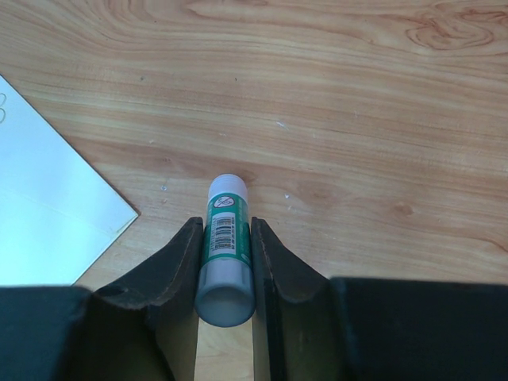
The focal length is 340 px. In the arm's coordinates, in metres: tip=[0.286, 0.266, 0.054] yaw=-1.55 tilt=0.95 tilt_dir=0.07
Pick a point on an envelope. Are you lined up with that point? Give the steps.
Envelope: pixel (9, 216)
Where the gripper would land if lowered vertically: (211, 229)
Error right in the image ≈ -0.124 m
Error up in the image ≈ 0.006 m
Image right, in the arm's axes = (cos(yaw), sin(yaw)) = (cos(-1.55), sin(-1.55)) = (0.021, -1.000)
Image up, in the arm's axes = (-sin(yaw), cos(yaw)) = (1.000, 0.021)
Move = error right · image right + error up · image up = -0.124 · (0.021, -1.000) + 0.006 · (1.000, 0.021) = (0.003, 0.124) m
Goal = tip + move = (0.286, 0.266) + (0.003, 0.124) = (0.289, 0.390) m
Length of the move = √(0.003² + 0.124²) = 0.124 m
Lined up (within 0.02 m)? 0.124 ≥ 0.02, so no
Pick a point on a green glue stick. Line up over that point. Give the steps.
Green glue stick: pixel (225, 294)
Where the gripper would land if lowered vertically: (211, 229)
Error right in the image ≈ 0.010 m
Error up in the image ≈ -0.018 m
Image right, in the arm's axes = (cos(yaw), sin(yaw)) = (cos(-1.55), sin(-1.55)) = (0.021, -1.000)
Image up, in the arm's axes = (-sin(yaw), cos(yaw)) = (1.000, 0.021)
Move = error right · image right + error up · image up = 0.010 · (0.021, -1.000) + (-0.018) · (1.000, 0.021) = (-0.018, -0.010) m
Goal = tip + move = (0.286, 0.266) + (-0.018, -0.010) = (0.268, 0.256) m
Length of the move = √((-0.018)² + (-0.010)²) = 0.021 m
Lined up to begin with (within 0.02 m)? 0.021 ≥ 0.02, so no
